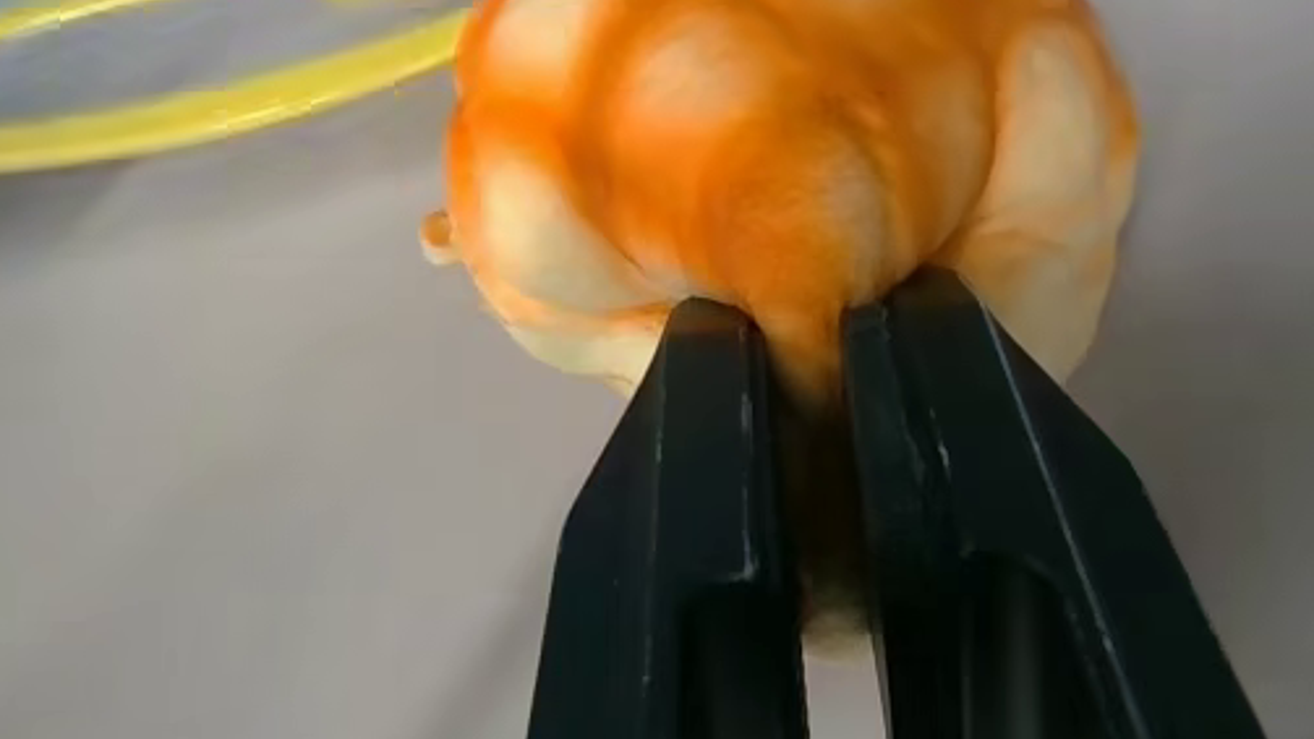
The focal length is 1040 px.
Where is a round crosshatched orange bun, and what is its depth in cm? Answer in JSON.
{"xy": [782, 97], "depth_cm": 8.0}
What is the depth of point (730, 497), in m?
0.06
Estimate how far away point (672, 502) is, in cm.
6.4
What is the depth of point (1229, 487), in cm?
11.4
